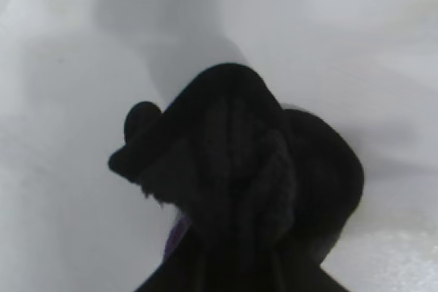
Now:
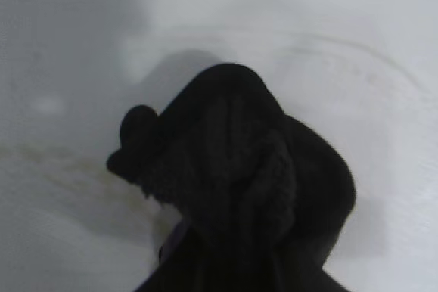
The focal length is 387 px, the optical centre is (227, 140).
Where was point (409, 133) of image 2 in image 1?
out of view
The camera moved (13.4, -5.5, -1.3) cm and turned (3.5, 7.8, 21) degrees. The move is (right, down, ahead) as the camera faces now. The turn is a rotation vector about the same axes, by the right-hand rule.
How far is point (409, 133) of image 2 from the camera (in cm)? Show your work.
In image 1: out of view, so can't triangulate
Depth: about 14.7 cm
